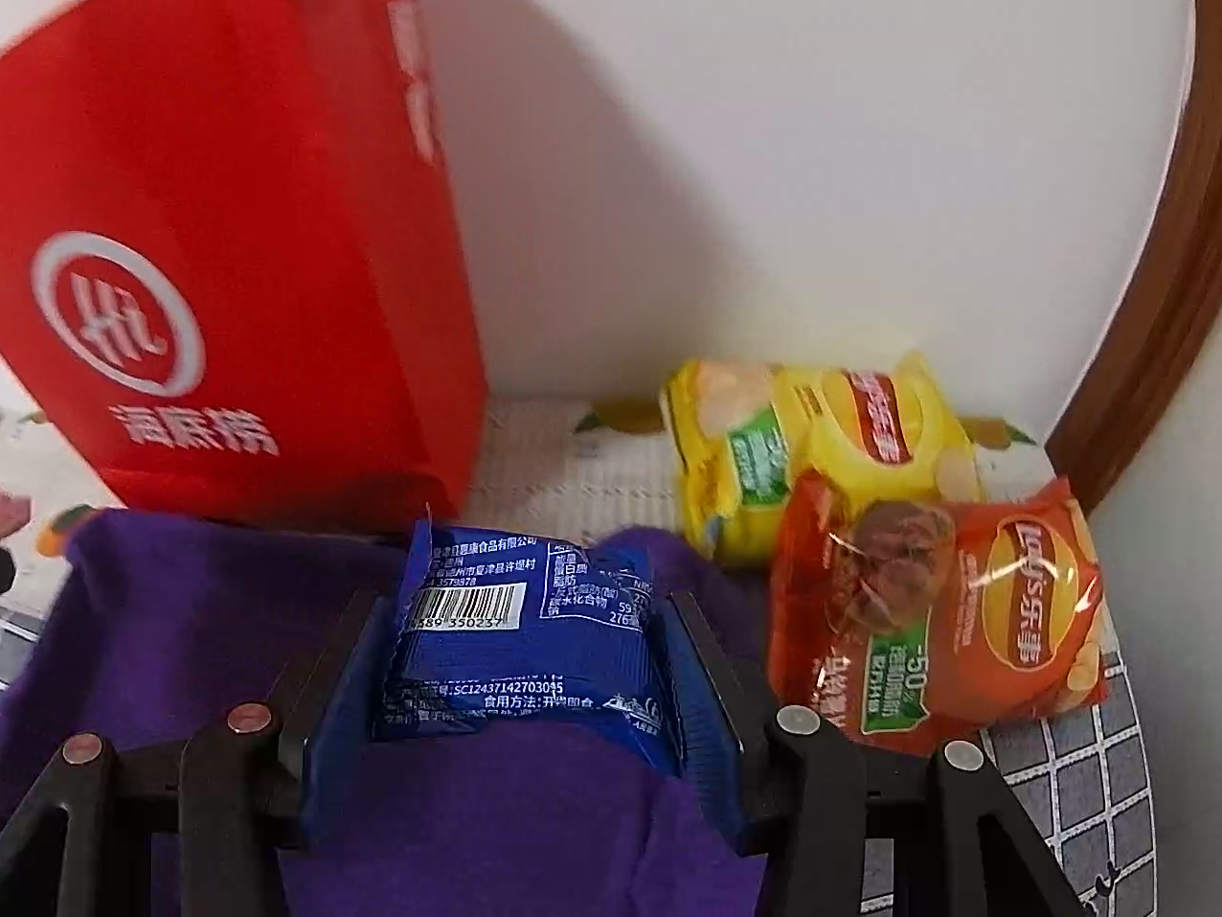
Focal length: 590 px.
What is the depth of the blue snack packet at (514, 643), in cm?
10.5
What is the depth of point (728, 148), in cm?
24.0
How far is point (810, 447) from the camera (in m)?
0.24
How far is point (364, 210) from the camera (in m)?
0.16
